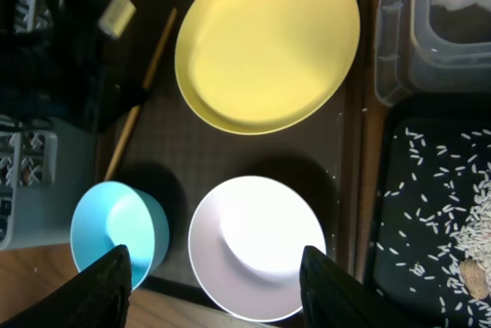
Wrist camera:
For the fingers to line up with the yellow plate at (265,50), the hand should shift 2.1in right.
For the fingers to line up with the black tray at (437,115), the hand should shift 7.1in right.
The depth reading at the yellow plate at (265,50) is 12.0in.
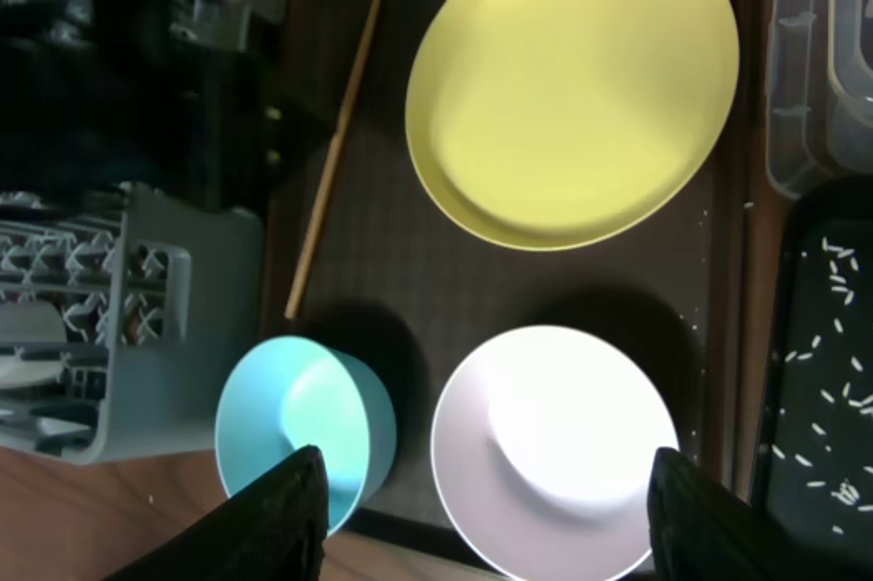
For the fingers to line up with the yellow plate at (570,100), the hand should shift 1.9in right.
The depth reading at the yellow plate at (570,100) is 12.1in.
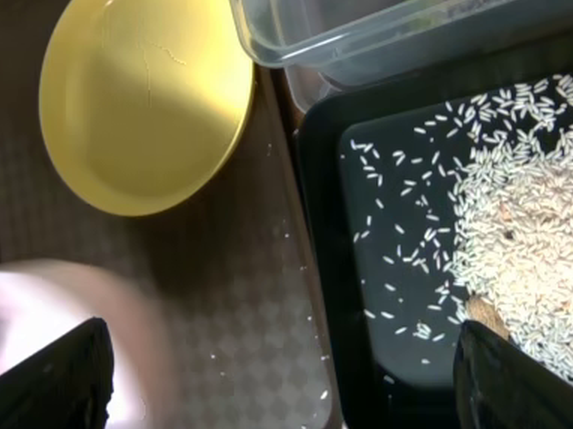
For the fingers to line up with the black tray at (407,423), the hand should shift 2.8in right.
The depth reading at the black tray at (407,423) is 10.7in.
